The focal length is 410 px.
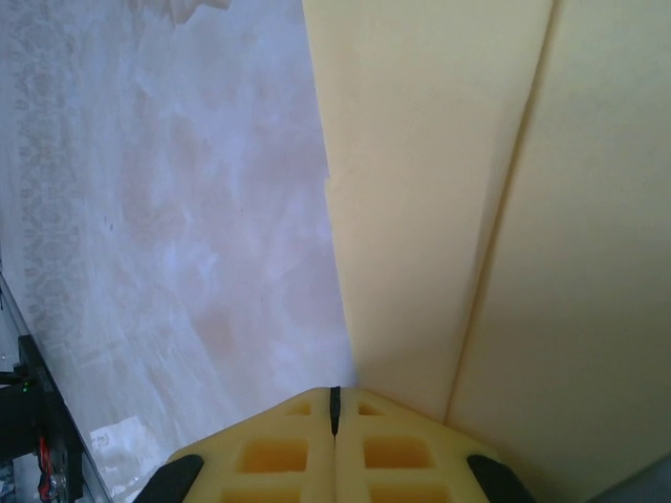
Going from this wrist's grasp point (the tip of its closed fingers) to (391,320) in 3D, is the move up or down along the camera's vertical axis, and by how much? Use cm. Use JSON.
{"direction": "up", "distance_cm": 2.3}

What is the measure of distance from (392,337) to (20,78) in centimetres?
40.9

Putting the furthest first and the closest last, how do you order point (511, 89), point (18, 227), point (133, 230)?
point (18, 227) → point (133, 230) → point (511, 89)

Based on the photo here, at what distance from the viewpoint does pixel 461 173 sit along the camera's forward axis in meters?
0.068

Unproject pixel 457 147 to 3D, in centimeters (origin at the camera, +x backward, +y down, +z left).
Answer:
(-6.8, -1.8, -2.0)

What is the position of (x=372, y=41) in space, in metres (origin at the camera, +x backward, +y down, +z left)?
(-0.077, -0.040, -0.007)

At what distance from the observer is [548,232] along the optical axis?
2.38 inches

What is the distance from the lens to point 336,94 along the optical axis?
0.086 metres

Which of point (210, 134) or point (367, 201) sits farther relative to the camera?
point (210, 134)

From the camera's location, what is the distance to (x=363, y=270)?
8.6 cm

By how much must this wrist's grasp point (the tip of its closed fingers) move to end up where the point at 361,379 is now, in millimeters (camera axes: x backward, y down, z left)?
(3, -8, -5)

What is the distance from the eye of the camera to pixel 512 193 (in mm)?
63

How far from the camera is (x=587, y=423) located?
0.060 metres

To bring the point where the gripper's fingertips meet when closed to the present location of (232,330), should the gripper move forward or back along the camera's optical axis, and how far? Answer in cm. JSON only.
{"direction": "forward", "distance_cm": 3.8}

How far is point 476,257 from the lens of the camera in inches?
2.69

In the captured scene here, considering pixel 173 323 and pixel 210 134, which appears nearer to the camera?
pixel 210 134

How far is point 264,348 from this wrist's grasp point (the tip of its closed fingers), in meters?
0.035

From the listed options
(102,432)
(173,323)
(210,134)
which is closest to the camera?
(210,134)

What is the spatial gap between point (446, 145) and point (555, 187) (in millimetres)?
19

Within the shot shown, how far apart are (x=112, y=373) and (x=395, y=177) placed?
0.220 meters

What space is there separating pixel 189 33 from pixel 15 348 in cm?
52.6

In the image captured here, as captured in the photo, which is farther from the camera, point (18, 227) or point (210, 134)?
point (18, 227)

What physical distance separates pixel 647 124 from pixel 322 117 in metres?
0.061

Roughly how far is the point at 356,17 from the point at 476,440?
8.3cm

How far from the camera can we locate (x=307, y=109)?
0.097 meters

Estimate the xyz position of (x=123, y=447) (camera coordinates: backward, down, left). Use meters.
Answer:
(-0.231, 0.109, 0.120)

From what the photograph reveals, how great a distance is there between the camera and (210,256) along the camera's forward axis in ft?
0.449
